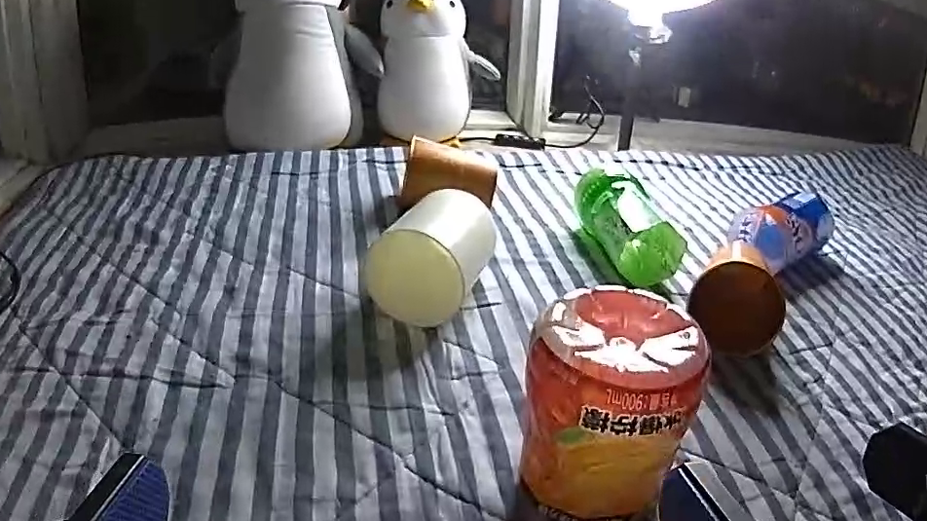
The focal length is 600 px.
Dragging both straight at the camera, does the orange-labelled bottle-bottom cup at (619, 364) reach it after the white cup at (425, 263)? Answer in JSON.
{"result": "no"}
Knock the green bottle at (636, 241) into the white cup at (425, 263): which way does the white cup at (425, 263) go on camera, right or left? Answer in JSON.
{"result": "left"}
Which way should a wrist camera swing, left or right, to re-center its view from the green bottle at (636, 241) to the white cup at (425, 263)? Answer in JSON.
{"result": "left"}
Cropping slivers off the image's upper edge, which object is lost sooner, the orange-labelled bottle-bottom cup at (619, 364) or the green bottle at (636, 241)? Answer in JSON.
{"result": "the green bottle"}
